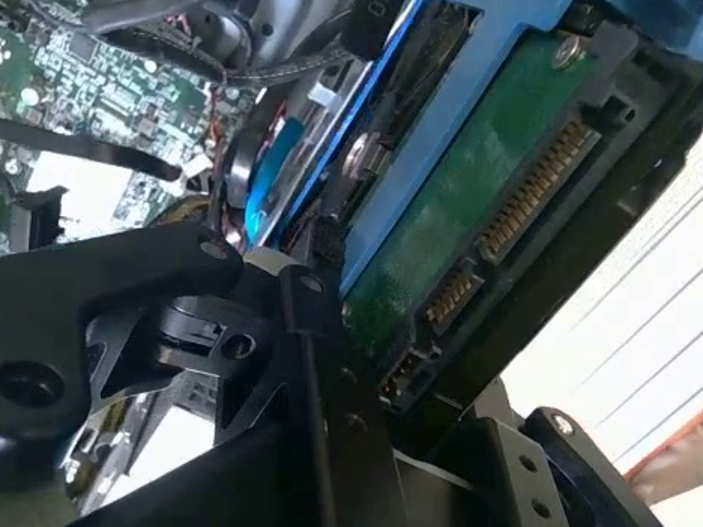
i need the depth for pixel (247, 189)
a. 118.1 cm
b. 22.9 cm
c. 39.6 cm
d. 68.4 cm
b. 22.9 cm
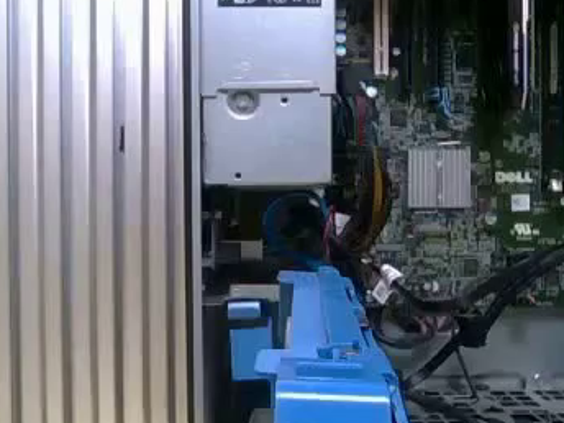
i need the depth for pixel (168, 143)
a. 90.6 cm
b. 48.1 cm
b. 48.1 cm
